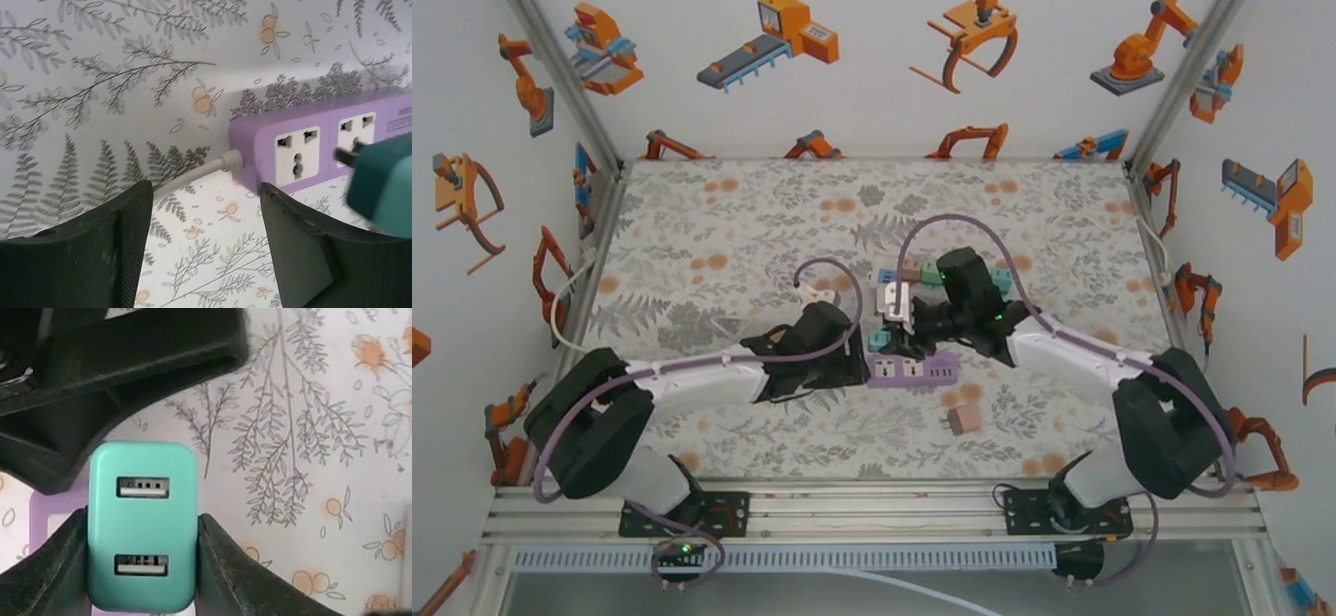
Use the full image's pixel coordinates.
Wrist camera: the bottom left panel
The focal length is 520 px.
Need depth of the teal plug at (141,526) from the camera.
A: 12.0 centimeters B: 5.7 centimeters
A
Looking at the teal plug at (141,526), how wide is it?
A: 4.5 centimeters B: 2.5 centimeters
B
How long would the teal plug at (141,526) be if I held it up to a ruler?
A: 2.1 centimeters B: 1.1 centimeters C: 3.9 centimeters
C
